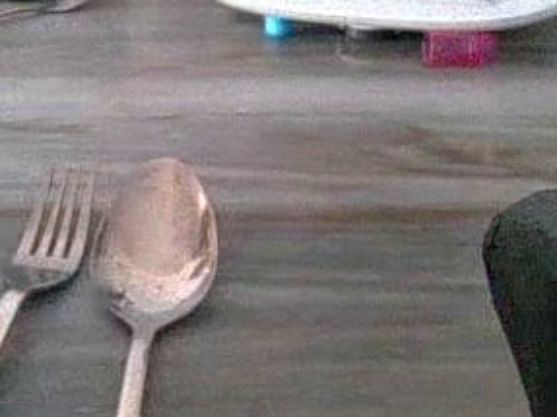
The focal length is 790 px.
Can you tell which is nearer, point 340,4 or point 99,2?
point 340,4

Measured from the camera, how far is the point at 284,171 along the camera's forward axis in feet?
1.036

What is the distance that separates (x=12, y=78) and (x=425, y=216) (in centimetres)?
22.1

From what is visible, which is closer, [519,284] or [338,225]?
[519,284]

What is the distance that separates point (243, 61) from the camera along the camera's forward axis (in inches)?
16.42

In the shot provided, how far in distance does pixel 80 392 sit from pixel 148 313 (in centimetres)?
3.5

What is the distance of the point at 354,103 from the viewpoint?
1.238ft

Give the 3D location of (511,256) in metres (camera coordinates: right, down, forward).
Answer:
(0.028, 0.006, 0.099)

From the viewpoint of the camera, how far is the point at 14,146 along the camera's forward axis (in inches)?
12.66

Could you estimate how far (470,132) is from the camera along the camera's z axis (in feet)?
1.171

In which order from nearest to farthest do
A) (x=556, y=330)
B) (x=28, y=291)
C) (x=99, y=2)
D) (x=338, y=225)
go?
(x=556, y=330)
(x=28, y=291)
(x=338, y=225)
(x=99, y=2)

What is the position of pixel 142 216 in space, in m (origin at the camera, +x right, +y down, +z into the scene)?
(-0.046, 0.002, 0.260)

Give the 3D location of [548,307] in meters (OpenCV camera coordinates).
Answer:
(0.029, 0.011, 0.090)

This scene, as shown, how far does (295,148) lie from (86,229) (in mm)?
106

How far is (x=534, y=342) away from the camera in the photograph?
94 mm

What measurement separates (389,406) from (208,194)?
0.116 metres

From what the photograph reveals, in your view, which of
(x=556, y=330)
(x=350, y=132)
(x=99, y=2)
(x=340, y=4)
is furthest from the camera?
(x=99, y=2)

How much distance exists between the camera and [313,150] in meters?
0.334

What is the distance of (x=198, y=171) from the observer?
0.311 m

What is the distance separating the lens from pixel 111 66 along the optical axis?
40.5cm

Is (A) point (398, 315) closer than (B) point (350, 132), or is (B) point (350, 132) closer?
(A) point (398, 315)

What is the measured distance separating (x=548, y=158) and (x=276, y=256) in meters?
0.140

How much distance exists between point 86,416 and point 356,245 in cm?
11.5
